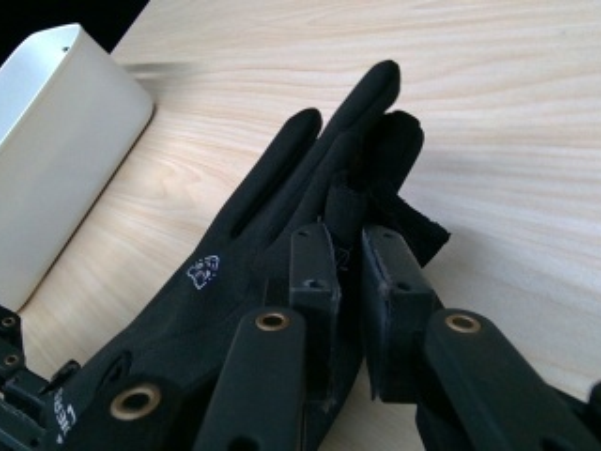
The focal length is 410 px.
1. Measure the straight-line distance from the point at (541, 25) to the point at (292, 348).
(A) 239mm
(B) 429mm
A
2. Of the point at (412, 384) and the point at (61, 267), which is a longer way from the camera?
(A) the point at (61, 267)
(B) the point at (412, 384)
A
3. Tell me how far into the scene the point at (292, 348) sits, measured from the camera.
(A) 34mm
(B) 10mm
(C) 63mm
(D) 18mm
C
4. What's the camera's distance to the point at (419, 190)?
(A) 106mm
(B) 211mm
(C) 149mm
B
